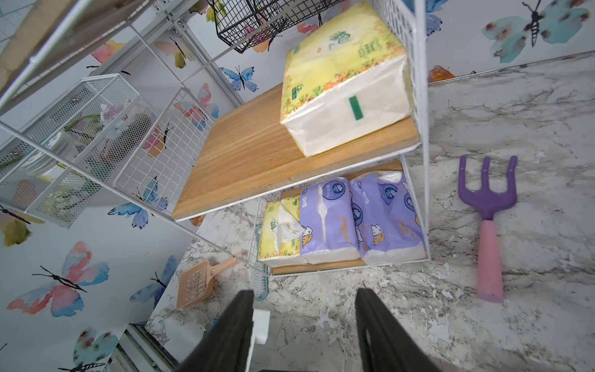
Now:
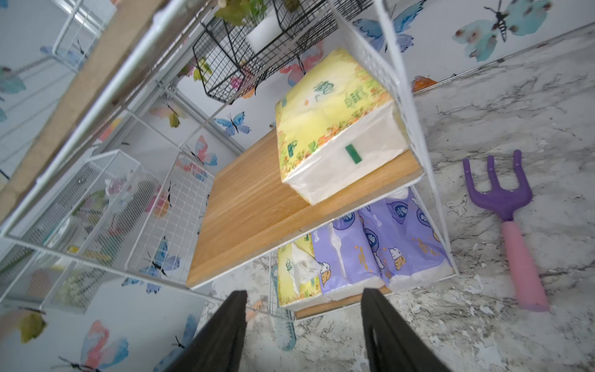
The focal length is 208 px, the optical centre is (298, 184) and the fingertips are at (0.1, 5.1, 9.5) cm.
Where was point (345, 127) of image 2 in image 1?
[353, 76]
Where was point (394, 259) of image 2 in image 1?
[373, 235]
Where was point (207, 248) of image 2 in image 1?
[197, 186]
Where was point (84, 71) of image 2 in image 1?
out of view
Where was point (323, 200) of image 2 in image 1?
[318, 153]
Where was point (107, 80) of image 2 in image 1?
out of view
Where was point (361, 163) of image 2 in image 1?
[361, 120]
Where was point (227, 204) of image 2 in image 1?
[223, 148]
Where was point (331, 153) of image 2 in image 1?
[334, 102]
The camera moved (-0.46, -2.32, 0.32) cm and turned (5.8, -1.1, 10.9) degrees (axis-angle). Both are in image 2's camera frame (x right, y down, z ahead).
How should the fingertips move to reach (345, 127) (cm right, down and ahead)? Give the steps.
In image 1: (353, 76)
Lens distortion: small
With the camera's turn undone = (353, 76) rotated by (-5.8, 1.1, -10.9) degrees = (336, 93)
Disparity in y = 93 - 127 = -34 px
Pixels from centre = 93 - 184 = -91 px
Depth = (focal length * move down - pixels from centre * move ahead) / disparity = (208 * (-2.32) - (-91) * 0.32) / (-34) = (-482.56 - (-29.12)) / (-34) = -453.44 / (-34) = 13.3 cm
Right of the camera ≈ 3.0 cm
Down from the camera ≈ -3.4 cm
Offset = (right, down, depth) - fingertips = (3.0, -3.4, 13.3) - (0.1, 5.1, 9.5) = (2.9, -8.5, 3.8) cm
If I closed now, would that point be between the fingertips? no
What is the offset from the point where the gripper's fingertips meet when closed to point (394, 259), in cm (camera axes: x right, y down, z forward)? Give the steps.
In image 1: (373, 235)
Lens distortion: small, but non-square pixels can throw off triangulation
Depth ≈ 31.5 cm
Right of the camera ≈ 14.4 cm
Down from the camera ≈ 10.5 cm
Offset = (right, down, depth) - fingertips = (14.4, 10.5, 31.5) - (0.1, 5.1, 9.5) = (14.3, 5.4, 22.0) cm
If I closed now, would that point be between the fingertips? no
